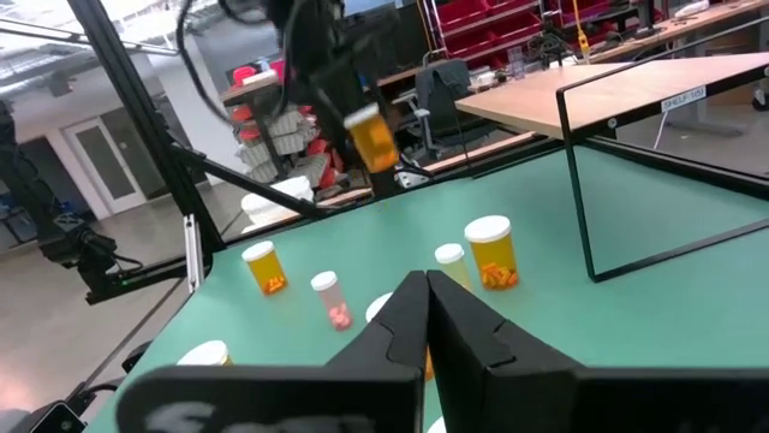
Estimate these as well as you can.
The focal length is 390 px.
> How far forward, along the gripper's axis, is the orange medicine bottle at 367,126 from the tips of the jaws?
Approx. 0.354m
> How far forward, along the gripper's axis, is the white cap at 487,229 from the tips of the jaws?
Approx. 0.259m
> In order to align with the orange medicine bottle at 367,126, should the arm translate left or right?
Left
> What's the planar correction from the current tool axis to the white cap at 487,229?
Right by 0.088m, down by 0.089m
